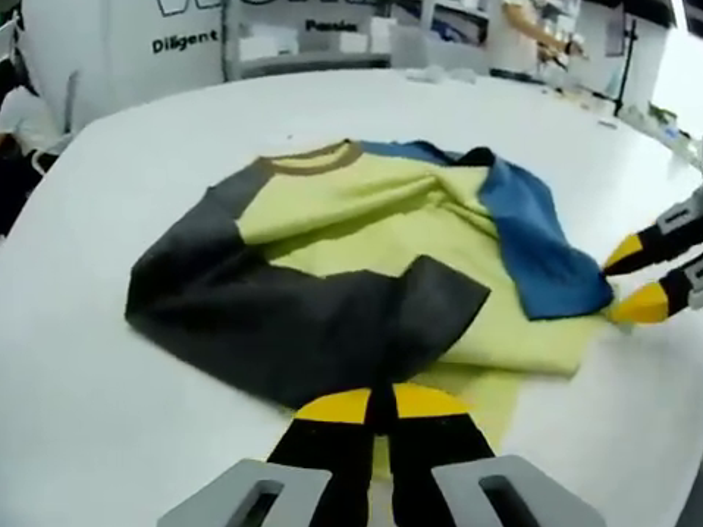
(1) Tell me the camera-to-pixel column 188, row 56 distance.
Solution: The z-distance from the camera to pixel column 188, row 56 is 69.0 inches.
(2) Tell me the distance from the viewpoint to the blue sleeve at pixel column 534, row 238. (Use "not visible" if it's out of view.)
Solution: From the viewpoint of this photo, the blue sleeve at pixel column 534, row 238 is 9.0 inches away.
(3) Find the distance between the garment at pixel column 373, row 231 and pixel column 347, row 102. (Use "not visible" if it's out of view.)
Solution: The actual distance between the garment at pixel column 373, row 231 and pixel column 347, row 102 is close to 17.5 inches.
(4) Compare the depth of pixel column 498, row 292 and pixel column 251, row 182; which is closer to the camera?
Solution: Depth-wise, of pixel column 498, row 292 and pixel column 251, row 182, the nearer is pixel column 498, row 292.
